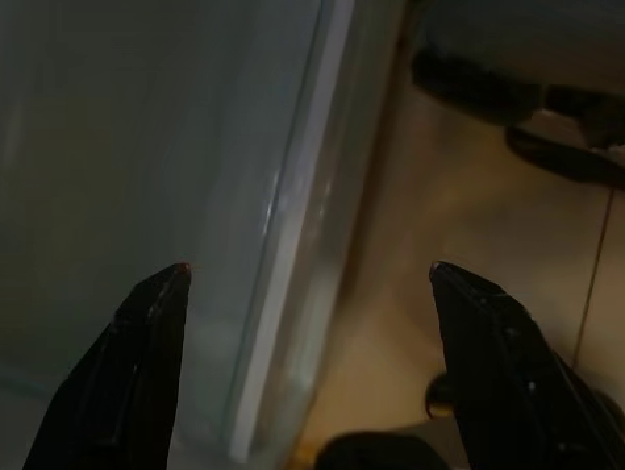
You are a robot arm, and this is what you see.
### Depth reading at the point at [521, 105]? Reply in plain English.
14.2 inches.

### Depth reading at the tan floor at [437, 245]? Reply in plain English.
26.0 inches.

### Depth reading at the point at [559, 323]? Reply in plain English.
25.0 inches.

### Depth reading at the point at [363, 448]? Reply in plain English.
14.3 inches.

### Depth reading at the point at [586, 461]? Reply in plain English.
2.6 inches.

